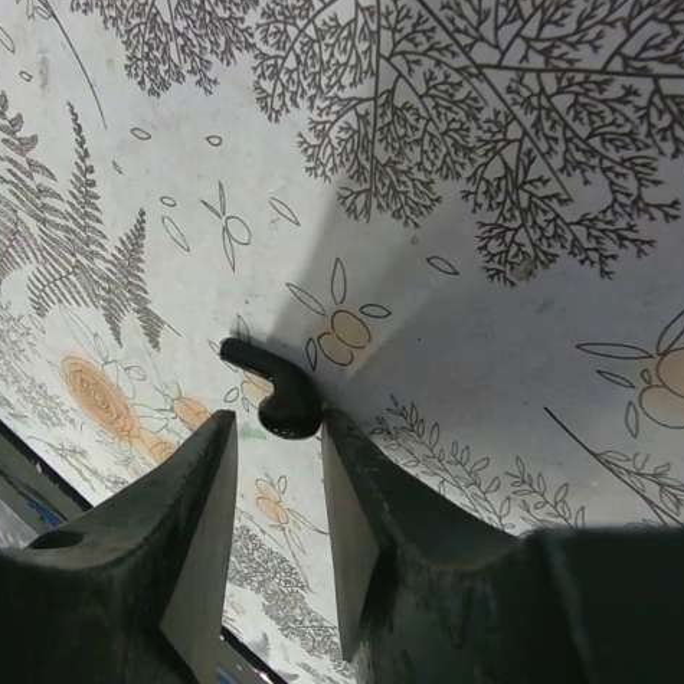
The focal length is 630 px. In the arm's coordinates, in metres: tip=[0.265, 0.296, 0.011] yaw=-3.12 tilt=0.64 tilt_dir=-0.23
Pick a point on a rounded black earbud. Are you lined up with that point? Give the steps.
Rounded black earbud: at (288, 411)
Going straight down, the gripper lands at: (280, 421)
Gap right in the picture: about 0.002 m
Gap up in the picture: about 0.004 m
Picture right, in the arm's axes = (cos(yaw), sin(yaw)) = (cos(-3.12), sin(-3.12)) = (-1.000, -0.022)
Picture up, in the arm's axes = (-sin(yaw), cos(yaw)) = (0.022, -1.000)
Move = gap right * picture right + gap up * picture up = 0.002 * (-1.000, -0.022) + 0.004 * (0.022, -1.000) = (-0.002, -0.004) m
Target = tip + move = (0.265, 0.296) + (-0.002, -0.004) = (0.263, 0.292) m
Length of the move = sqrt((-0.002)^2 + (-0.004)^2) = 0.004 m
Lined up (within 0.02 m)? 0.004 < 0.02, so yes
